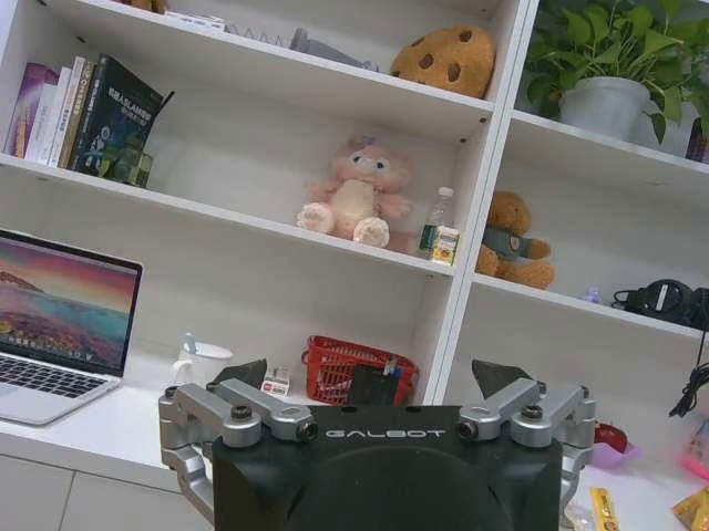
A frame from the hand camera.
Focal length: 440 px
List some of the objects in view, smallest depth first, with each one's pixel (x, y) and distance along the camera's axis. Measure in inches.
white mug: [198, 363], 27.7 in
silver laptop: [67, 313], 28.1 in
book: [47, 135], 34.9 in
book: [76, 71], 35.1 in
book: [86, 75], 35.1 in
book: [36, 74], 35.2 in
book: [40, 124], 35.2 in
potted green plant: [596, 66], 35.8 in
red plastic basket: [331, 363], 35.9 in
small white box: [276, 381], 36.5 in
black headset: [669, 300], 36.9 in
round brown cookie pillow: [460, 59], 37.7 in
book: [121, 110], 38.1 in
pink plush toy: [360, 200], 38.3 in
plastic water bottle: [440, 214], 38.5 in
brown teddy bear: [505, 252], 40.3 in

